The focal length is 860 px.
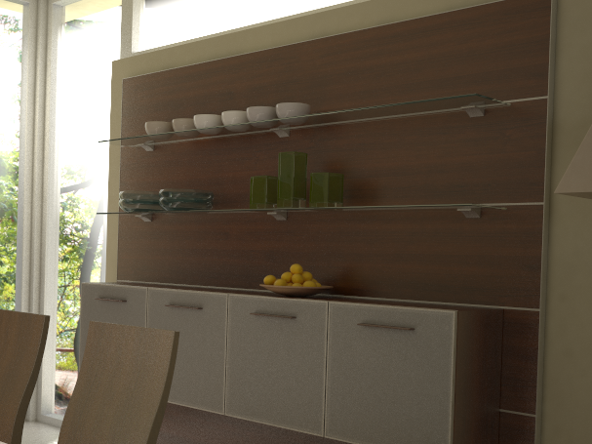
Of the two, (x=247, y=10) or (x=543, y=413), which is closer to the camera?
(x=543, y=413)

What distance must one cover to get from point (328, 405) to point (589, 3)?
1.85 metres

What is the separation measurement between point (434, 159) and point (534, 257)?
0.62 m

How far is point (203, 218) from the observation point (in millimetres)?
4676

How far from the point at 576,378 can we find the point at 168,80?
9.28 feet

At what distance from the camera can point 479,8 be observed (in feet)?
11.7

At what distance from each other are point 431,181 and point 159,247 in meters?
1.86

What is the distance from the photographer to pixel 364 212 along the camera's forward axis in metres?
3.89

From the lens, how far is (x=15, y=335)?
261 centimetres

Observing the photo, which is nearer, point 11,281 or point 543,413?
point 543,413

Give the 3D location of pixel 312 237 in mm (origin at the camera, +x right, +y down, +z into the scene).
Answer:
(78, 76, 4124)

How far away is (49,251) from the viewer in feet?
19.8

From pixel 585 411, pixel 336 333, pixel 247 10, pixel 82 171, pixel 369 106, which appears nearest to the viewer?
pixel 585 411

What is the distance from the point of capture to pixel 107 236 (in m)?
5.35

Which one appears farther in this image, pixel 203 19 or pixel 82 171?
pixel 82 171

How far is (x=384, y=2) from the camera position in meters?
3.96

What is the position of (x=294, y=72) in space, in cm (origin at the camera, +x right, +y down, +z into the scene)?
(-1, -72, 427)

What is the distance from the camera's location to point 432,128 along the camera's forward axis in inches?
145

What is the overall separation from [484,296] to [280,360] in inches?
36.3

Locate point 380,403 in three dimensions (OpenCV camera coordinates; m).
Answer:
(0.33, 0.71, 3.37)

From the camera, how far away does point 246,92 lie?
449 centimetres

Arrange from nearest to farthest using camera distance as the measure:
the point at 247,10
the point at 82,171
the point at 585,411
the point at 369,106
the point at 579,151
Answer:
the point at 579,151 → the point at 585,411 → the point at 369,106 → the point at 247,10 → the point at 82,171

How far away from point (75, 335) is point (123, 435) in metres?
3.79
